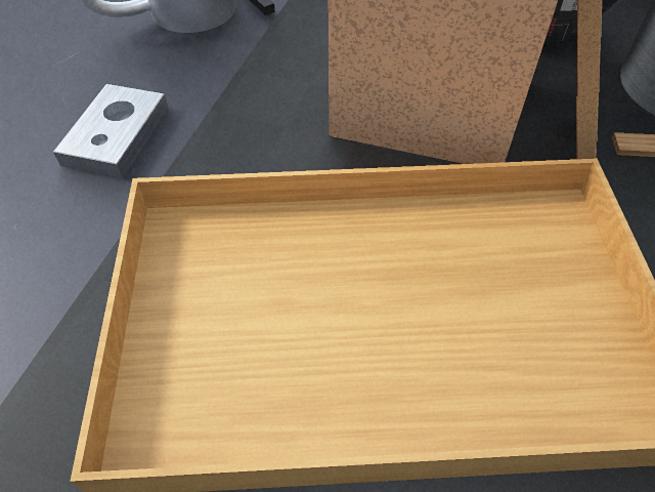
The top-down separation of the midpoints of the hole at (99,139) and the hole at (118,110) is 26 mm.
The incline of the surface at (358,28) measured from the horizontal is 90°.
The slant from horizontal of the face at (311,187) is 90°.
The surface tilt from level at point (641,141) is 0°.
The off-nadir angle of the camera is 37°.
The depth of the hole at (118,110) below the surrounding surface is 8 mm.
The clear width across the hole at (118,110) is 19 mm.
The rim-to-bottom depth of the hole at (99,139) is 4 mm.
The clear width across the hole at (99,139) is 10 mm.
